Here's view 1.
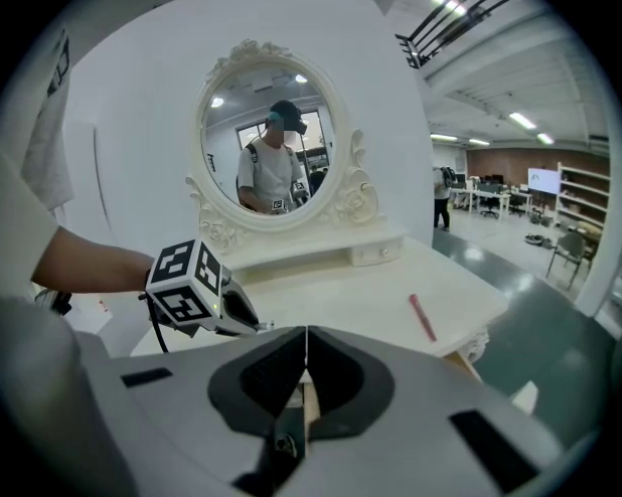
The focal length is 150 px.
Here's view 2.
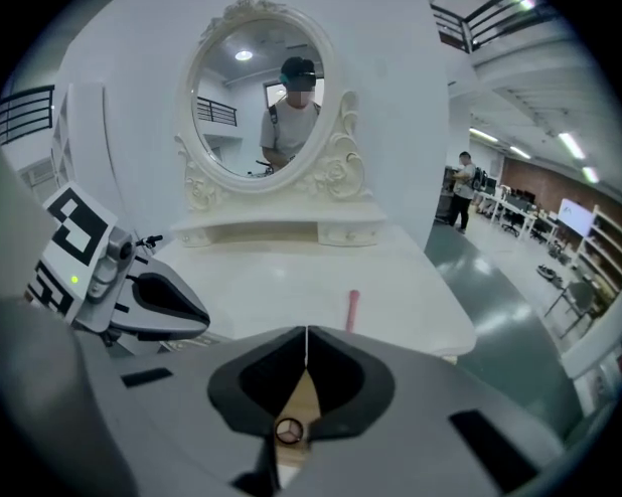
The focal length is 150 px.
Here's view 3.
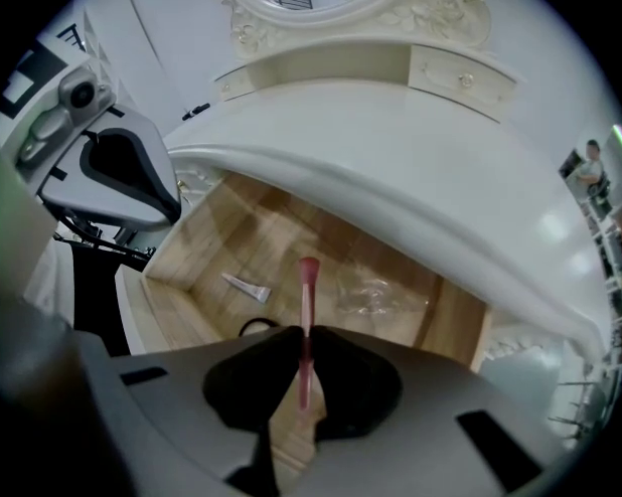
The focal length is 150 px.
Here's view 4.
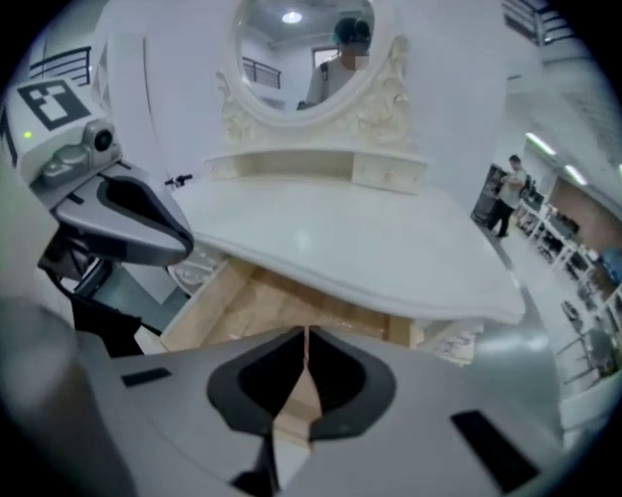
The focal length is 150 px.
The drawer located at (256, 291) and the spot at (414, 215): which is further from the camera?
drawer located at (256, 291)

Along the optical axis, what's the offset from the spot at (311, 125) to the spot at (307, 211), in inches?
-5.2

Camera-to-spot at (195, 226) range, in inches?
9.3

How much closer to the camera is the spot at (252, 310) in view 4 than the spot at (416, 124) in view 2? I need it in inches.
2.9

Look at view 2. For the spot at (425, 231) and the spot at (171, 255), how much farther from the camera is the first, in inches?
3.1

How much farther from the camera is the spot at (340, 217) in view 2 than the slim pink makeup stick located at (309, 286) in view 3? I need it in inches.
9.5

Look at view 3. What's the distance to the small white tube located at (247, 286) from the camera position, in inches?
7.4

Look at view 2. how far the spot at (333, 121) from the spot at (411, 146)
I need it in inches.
10.3

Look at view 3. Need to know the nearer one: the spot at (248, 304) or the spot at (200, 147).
spot at (200, 147)

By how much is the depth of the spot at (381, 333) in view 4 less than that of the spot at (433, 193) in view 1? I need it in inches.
12.6

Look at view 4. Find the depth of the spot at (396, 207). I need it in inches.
10.5

